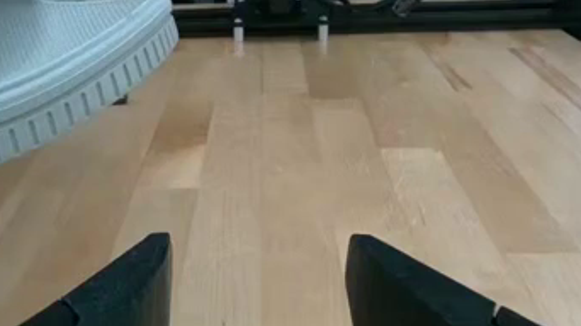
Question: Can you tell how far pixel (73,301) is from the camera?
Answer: around 0.070 m

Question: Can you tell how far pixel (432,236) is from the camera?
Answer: around 0.366 m

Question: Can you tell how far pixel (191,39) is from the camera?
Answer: around 0.710 m

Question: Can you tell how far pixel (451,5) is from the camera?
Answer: around 0.777 m

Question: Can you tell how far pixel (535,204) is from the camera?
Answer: around 0.400 m

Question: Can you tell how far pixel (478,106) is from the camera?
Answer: around 0.542 m

